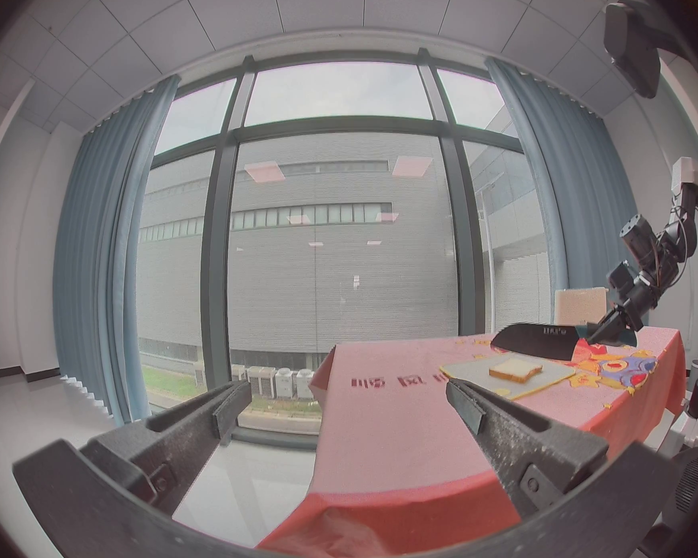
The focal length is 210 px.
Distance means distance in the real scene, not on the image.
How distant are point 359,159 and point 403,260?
68.9cm

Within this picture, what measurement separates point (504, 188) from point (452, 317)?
3.127 feet

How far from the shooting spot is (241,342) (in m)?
1.155

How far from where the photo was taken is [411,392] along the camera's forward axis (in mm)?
331

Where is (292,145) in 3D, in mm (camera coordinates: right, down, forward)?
(-368, -887, 1212)

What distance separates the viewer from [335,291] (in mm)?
1165

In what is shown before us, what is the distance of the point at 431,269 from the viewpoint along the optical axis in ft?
3.843

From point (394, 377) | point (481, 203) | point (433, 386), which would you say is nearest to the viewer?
point (433, 386)

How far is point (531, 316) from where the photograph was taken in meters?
1.105

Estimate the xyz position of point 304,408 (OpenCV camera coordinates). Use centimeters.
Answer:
(-27.0, 79.9, 113.0)

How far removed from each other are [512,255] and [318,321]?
1.285 metres

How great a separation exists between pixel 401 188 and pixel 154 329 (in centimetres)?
192.8

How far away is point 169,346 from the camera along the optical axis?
3.599 feet

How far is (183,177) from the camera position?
114.8cm

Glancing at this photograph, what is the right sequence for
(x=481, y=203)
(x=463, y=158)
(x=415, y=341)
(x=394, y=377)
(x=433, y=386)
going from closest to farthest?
(x=433, y=386) → (x=394, y=377) → (x=415, y=341) → (x=463, y=158) → (x=481, y=203)

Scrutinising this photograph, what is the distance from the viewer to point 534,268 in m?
1.119

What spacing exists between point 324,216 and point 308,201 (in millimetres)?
140

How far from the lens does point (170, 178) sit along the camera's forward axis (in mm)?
1149

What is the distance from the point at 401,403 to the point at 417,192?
1.207m

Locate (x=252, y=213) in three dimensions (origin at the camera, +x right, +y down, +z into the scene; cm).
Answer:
(-60.4, -41.3, 119.4)

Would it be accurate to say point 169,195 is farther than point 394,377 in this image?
Yes
